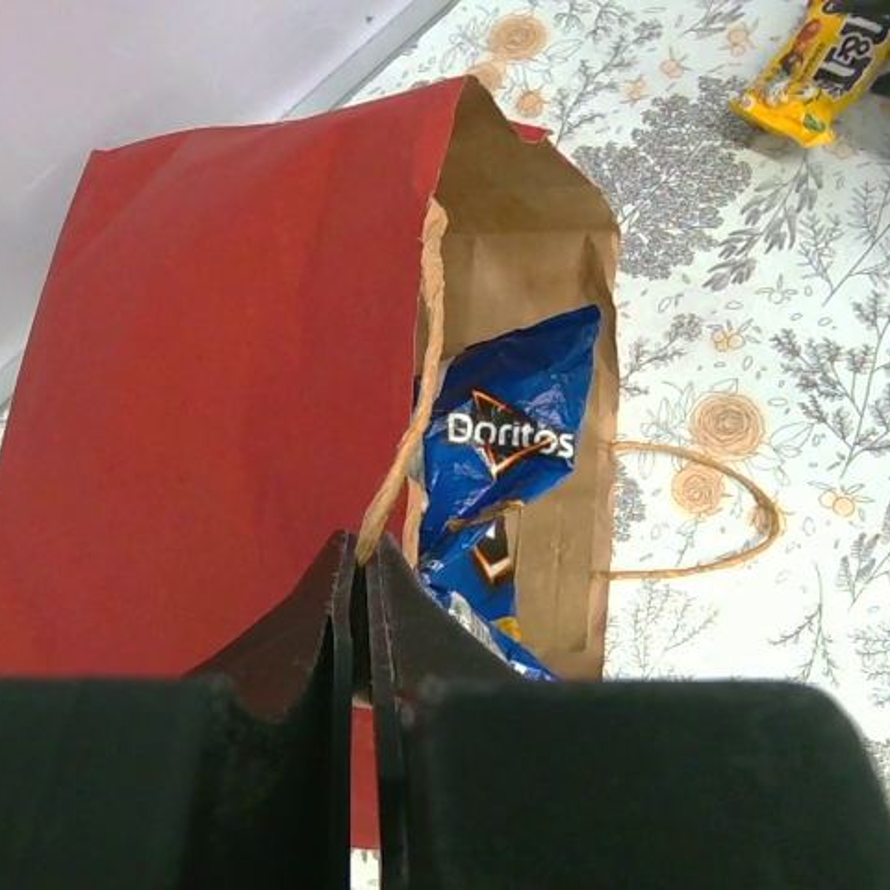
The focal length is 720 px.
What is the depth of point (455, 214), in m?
0.357
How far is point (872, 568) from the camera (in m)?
0.372
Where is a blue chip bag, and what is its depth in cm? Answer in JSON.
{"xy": [510, 406], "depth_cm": 32.7}
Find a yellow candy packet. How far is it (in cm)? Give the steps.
Position in the image: (837, 54)
Edges: (792, 42), (859, 92)
Span in pixels = sqrt((859 - 792)^2 + (92 - 42)^2) = 84 px
Actual span ≈ 5.2 cm
Depth = focal length * actual span / span in pixels = 720 * 5.2 / 84 = 44.6 cm
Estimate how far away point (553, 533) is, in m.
0.396
